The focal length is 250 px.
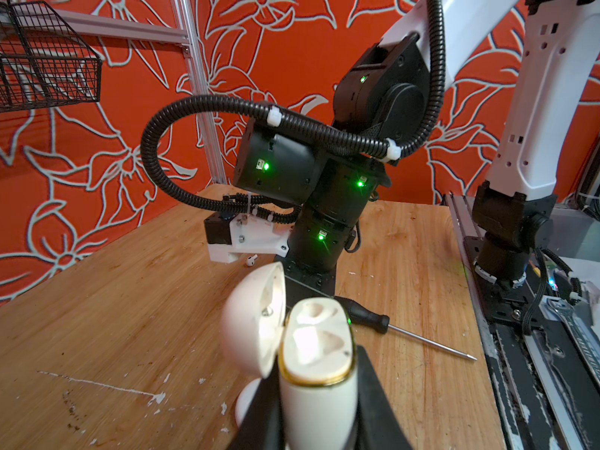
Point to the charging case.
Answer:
[317,351]

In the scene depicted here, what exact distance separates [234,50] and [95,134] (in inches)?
15.63

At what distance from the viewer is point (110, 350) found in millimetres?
354

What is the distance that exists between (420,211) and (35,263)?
0.793 meters

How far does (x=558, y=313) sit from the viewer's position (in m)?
0.323

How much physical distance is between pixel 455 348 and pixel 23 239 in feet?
2.359

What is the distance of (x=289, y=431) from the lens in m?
0.067

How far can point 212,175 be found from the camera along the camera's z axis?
898 millimetres

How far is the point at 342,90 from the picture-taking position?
223mm

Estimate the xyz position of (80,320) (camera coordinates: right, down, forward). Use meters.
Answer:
(-0.325, 0.132, 0.403)

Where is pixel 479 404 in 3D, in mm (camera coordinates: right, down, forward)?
(185, 171, 252)

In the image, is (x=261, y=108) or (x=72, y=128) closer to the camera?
(x=261, y=108)

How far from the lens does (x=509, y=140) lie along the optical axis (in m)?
0.293

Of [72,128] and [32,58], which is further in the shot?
[72,128]

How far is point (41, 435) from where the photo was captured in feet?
0.918

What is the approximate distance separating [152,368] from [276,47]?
69.6 cm

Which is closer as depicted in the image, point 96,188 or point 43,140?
point 43,140

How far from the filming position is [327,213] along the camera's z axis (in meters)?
0.226
